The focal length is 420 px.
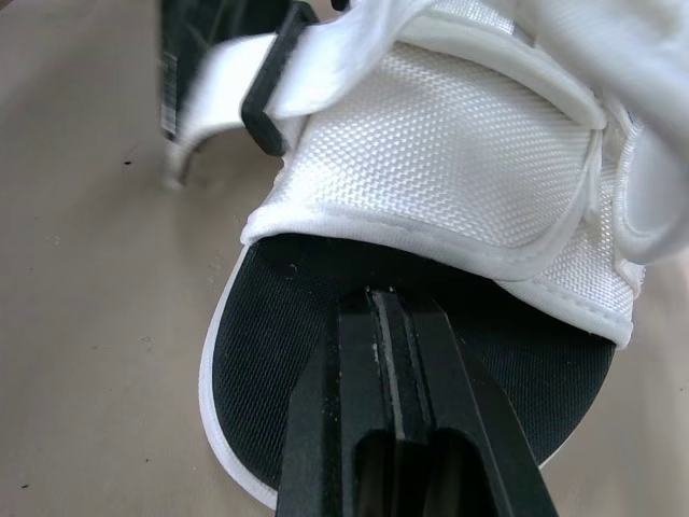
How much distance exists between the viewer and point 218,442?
0.281 feet

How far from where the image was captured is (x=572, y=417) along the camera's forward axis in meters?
0.101

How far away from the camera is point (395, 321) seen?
0.237 ft

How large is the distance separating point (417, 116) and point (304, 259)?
0.134 ft

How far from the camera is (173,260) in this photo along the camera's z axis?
117mm

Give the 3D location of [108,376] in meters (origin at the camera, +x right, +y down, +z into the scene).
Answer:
(-0.058, 0.028, 0.102)

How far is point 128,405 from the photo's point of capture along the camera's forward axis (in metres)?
0.100

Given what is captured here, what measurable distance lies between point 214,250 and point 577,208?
0.095 metres

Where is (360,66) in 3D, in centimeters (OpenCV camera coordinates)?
(0.3, -4.0, 8.5)

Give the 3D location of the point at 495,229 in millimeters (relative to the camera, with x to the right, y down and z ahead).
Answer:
(33, -7, 92)

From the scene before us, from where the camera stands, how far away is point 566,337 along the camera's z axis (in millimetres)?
106

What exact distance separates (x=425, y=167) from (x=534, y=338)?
0.053 metres

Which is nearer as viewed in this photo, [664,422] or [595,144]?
[595,144]

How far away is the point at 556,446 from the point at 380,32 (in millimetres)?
100

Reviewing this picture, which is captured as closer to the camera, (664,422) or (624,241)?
(624,241)

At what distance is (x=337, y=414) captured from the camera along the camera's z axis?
0.192 feet

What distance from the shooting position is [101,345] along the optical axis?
10.4 centimetres

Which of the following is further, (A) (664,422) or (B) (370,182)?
(A) (664,422)

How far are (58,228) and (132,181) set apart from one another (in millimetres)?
24

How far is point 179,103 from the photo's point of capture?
0.314ft

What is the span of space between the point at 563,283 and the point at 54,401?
0.123 metres
